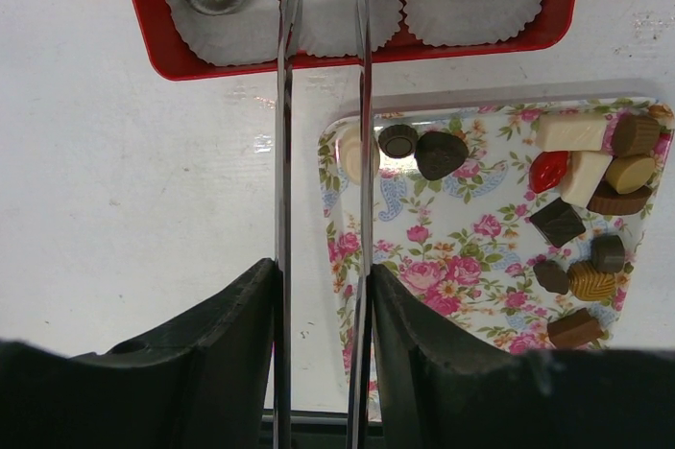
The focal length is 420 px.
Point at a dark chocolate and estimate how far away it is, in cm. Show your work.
Location: (556, 221)
Opposite edges: (546, 206), (569, 241)
Apparent size = √((569 − 546)² + (241 − 206)²) = 42 px
Actual size ≈ 2.7 cm
Distance from the camera = focal length × actual size / apparent size = 420 × 2.7 / 42 = 27.0 cm
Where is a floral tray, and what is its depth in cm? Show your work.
Location: (460, 245)
Opposite edges: (373, 233), (644, 223)
Apparent size = √((644 − 373)² + (233 − 223)²) = 271 px
Actual size ≈ 18.1 cm
Distance from the camera = focal length × actual size / apparent size = 420 × 18.1 / 271 = 28.1 cm
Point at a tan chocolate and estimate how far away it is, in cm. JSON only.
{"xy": [629, 171], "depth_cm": 25.0}
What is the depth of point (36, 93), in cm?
28.6
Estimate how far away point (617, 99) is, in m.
0.235
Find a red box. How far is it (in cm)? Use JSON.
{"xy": [177, 64], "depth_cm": 22.1}
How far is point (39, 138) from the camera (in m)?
0.303
